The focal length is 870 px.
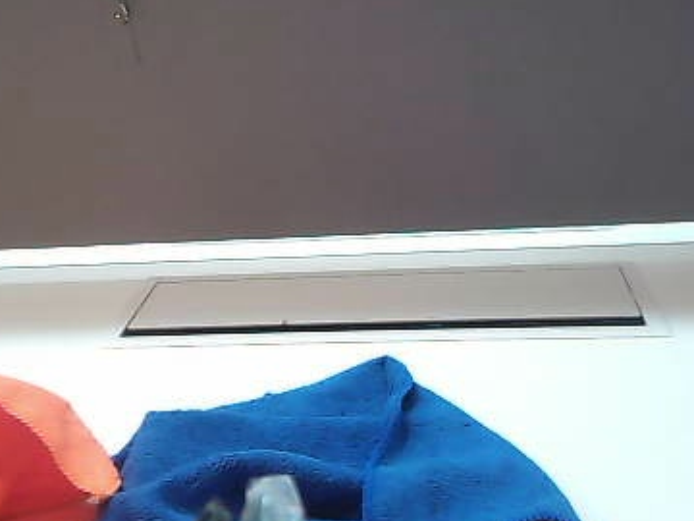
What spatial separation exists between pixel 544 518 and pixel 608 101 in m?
0.373

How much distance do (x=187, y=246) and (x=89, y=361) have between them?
193 millimetres

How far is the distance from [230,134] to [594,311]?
31.1 centimetres

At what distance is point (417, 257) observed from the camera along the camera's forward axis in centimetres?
73.3

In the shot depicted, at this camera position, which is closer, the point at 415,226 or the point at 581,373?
the point at 581,373

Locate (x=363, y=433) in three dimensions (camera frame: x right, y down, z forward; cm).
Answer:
(0.9, 9.3, 48.6)

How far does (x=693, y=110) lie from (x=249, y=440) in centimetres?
42.2

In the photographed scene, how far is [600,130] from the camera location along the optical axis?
26.72 inches

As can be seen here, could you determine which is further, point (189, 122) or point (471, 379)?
point (189, 122)

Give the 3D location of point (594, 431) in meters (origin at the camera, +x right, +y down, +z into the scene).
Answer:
(0.137, 0.093, 0.501)

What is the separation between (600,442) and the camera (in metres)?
0.492

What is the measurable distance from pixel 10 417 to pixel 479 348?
0.998 feet

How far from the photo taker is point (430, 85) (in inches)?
26.51

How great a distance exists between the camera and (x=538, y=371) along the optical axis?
56.0 centimetres

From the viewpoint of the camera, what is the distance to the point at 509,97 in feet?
2.206

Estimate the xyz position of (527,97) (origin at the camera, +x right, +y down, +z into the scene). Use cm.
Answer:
(13.9, -12.6, 67.1)

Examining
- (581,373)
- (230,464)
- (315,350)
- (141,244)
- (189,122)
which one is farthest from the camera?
(141,244)

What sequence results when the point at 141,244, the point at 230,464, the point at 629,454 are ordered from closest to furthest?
the point at 230,464
the point at 629,454
the point at 141,244

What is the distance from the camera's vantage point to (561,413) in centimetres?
51.9

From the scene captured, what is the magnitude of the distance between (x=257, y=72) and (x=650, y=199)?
0.327m

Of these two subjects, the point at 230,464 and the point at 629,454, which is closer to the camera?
the point at 230,464

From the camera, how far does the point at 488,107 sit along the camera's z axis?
0.677 meters

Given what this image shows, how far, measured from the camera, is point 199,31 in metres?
0.669
